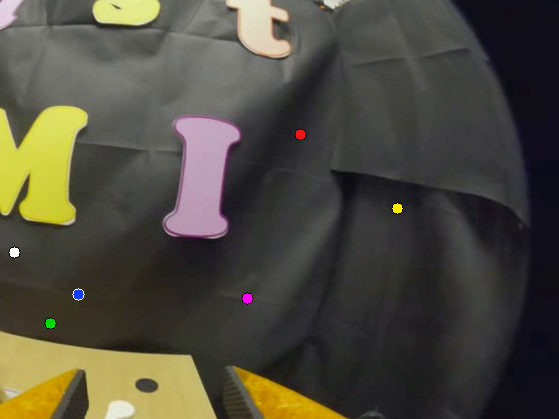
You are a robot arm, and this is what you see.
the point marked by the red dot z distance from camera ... 858 millimetres
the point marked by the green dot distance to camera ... 542 millimetres
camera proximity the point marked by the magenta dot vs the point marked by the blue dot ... the point marked by the blue dot
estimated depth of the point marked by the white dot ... 490 millimetres
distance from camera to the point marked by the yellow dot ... 806 millimetres
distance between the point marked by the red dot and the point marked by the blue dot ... 768 millimetres
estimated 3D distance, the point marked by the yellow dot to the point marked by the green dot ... 984 millimetres
